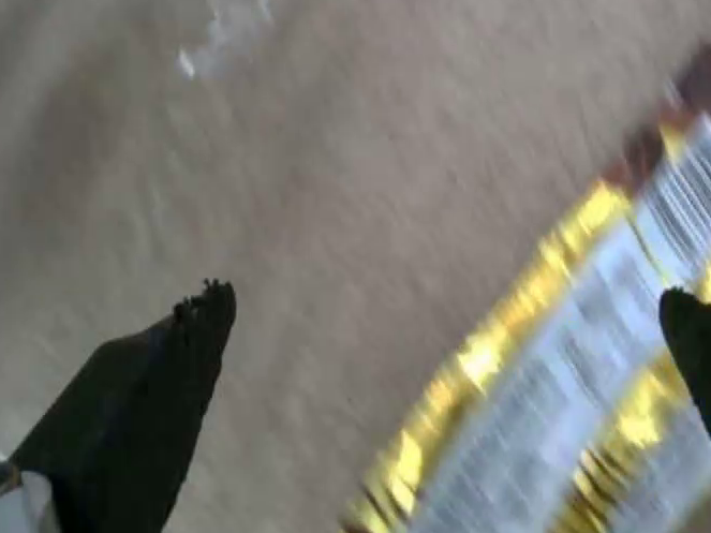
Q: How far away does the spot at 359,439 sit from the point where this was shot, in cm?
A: 19.0
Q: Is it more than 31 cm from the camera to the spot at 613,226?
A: No.
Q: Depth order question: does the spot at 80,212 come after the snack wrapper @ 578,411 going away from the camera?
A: Yes.
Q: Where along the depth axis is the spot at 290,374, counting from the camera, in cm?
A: 21.1
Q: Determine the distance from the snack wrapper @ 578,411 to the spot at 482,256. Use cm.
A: 6.5
